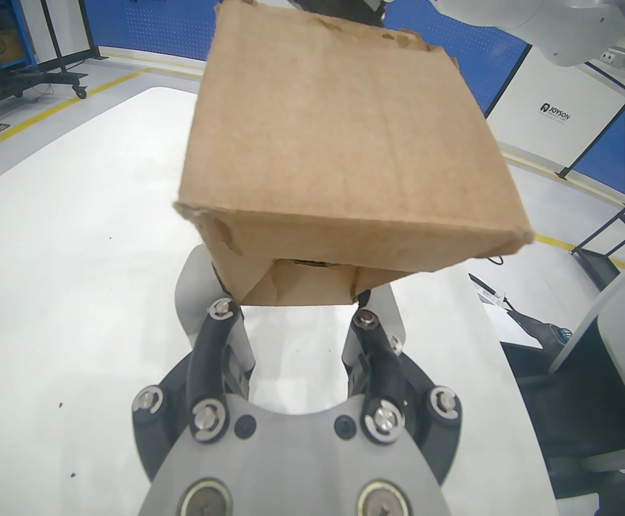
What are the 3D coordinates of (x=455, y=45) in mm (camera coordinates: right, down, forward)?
(1528, -2110, 2087)

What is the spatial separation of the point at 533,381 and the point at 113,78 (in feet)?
11.29

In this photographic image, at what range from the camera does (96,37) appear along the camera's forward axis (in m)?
2.26

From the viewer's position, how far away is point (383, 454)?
5.1 centimetres

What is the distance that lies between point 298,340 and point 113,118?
18.05 inches

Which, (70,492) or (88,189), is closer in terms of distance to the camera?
(70,492)

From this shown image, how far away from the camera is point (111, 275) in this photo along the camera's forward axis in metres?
0.20

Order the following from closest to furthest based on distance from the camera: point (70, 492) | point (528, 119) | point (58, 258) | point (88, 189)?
1. point (70, 492)
2. point (58, 258)
3. point (88, 189)
4. point (528, 119)

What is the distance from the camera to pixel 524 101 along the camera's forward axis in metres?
2.32

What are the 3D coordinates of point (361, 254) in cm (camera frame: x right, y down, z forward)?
(1.5, -0.2, 5.6)

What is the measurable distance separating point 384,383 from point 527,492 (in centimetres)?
22.7

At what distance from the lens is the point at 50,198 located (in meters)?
0.23

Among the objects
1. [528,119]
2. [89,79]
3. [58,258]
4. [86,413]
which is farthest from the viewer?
[528,119]

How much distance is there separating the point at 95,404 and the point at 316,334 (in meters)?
0.16

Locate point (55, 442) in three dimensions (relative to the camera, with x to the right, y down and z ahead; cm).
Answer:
(-14.3, 10.6, 12.0)

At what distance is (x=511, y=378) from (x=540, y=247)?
2.04 m

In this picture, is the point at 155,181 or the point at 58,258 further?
the point at 155,181

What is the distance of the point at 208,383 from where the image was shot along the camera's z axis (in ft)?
0.21

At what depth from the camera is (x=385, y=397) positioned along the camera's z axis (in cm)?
6.2

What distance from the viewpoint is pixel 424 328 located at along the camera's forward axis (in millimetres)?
236

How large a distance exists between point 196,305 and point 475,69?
11.293ft

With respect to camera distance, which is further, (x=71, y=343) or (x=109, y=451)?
(x=71, y=343)

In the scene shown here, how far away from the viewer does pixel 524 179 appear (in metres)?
2.36
